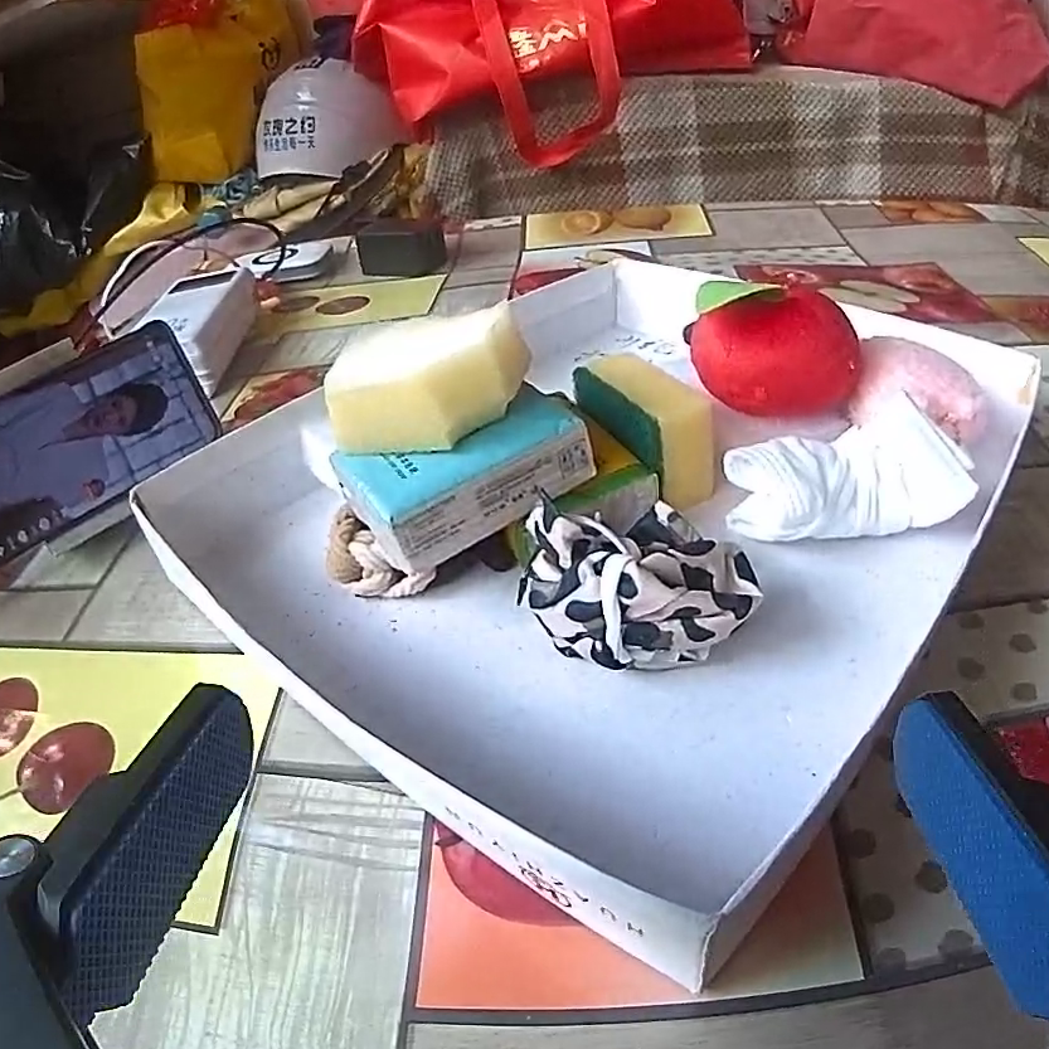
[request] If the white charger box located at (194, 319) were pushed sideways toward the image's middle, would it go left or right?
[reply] right
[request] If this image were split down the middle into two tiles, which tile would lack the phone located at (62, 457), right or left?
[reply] right
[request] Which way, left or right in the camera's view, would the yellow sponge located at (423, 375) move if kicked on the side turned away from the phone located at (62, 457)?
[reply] left
